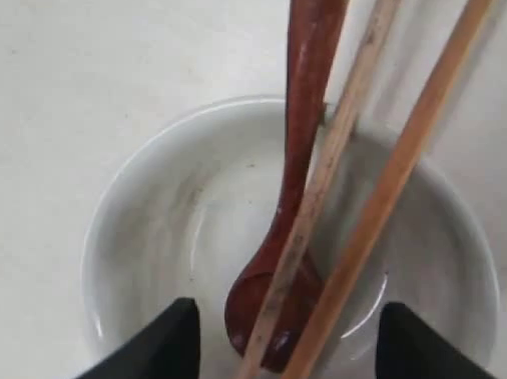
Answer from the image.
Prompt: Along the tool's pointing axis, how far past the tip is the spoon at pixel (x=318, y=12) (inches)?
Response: Something like 0.9 inches.

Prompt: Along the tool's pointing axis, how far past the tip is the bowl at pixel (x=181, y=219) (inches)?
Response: Something like 3.0 inches.

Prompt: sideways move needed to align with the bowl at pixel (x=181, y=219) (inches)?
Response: Around 1.5 inches left.

